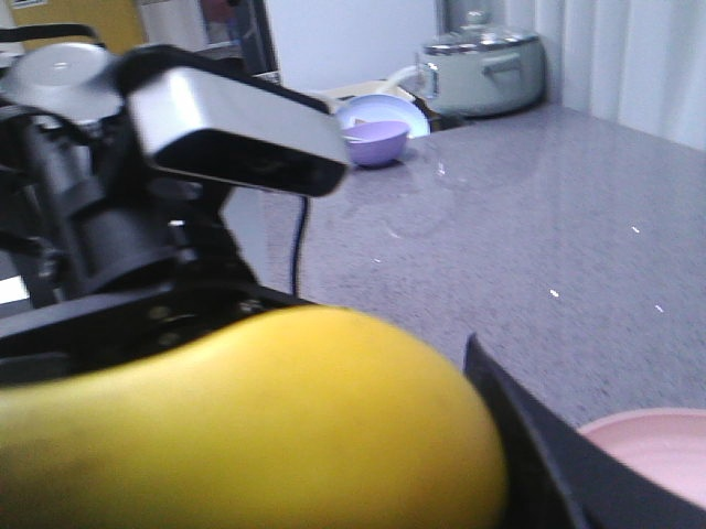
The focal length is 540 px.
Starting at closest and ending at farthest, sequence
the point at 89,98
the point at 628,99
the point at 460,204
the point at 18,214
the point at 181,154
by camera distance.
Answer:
the point at 181,154 → the point at 89,98 → the point at 18,214 → the point at 460,204 → the point at 628,99

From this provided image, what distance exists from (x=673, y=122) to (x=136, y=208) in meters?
0.87

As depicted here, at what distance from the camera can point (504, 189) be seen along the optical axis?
76.5 centimetres

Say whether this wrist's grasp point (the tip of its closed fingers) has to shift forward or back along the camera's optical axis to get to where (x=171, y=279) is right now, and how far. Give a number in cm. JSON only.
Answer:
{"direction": "forward", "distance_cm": 5.8}

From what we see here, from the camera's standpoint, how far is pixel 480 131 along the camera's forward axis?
3.348 ft

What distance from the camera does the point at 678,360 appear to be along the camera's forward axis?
417 mm

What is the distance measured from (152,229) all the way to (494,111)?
100.5 cm

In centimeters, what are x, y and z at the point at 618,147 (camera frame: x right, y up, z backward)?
(41.2, 16.0, -83.9)

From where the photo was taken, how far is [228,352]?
2.90 inches

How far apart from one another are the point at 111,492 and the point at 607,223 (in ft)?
2.15

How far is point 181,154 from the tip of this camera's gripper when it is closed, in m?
0.09

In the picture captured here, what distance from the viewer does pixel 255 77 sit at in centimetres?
16.9

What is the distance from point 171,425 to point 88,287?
123mm

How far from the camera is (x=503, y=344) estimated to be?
1.526 ft

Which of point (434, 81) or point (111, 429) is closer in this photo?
point (111, 429)

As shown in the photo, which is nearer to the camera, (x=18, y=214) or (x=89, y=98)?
(x=89, y=98)

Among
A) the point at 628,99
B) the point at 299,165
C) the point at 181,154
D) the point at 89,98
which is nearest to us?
the point at 181,154

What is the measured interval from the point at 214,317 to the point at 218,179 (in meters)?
0.05

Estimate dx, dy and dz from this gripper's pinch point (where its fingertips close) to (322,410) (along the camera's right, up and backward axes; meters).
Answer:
(-0.006, 0.012, 0.048)

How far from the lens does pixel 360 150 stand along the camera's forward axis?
0.91 m

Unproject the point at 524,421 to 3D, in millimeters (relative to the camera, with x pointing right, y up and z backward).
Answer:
(26, -25, -80)

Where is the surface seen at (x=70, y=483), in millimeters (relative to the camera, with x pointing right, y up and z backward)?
(-32, -27, -63)

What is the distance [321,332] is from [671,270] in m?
0.55

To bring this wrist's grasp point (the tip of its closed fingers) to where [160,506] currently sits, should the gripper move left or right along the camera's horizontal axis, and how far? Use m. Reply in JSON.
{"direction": "left", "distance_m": 0.025}

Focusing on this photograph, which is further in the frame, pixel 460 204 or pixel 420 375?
pixel 460 204

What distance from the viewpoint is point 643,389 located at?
398 mm

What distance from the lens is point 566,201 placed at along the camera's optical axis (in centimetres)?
69.7
